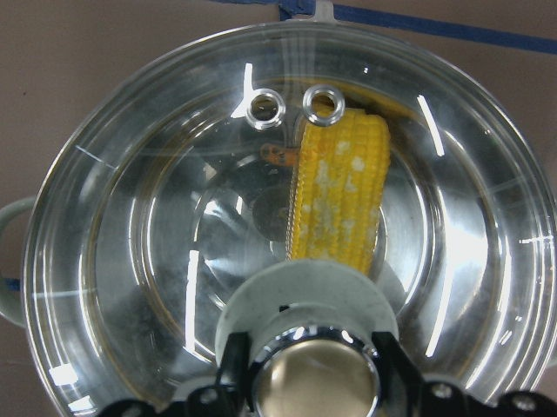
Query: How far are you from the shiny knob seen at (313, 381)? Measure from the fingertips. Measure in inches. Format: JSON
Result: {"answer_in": 1.2}
